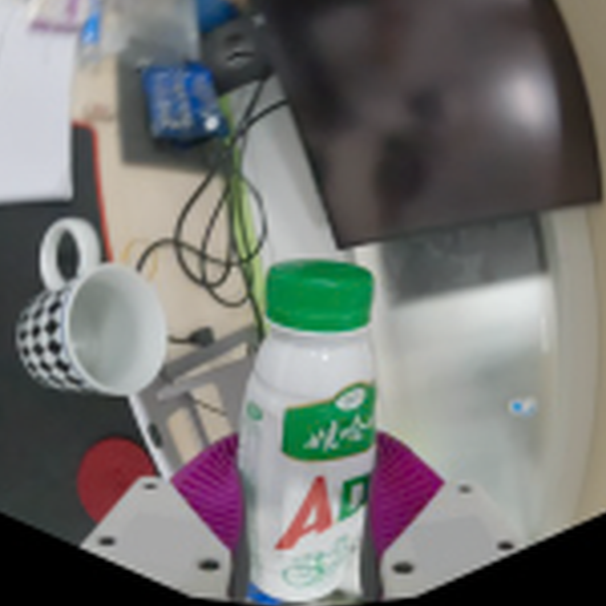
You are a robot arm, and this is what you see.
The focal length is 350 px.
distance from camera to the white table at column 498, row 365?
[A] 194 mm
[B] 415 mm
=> B
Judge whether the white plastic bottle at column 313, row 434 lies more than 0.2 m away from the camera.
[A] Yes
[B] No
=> B
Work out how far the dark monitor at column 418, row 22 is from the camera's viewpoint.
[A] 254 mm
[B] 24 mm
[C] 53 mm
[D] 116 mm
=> A
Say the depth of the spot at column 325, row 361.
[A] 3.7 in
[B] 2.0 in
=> A
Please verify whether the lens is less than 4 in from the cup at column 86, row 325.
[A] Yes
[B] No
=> B
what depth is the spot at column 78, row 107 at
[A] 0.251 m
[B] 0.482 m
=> A
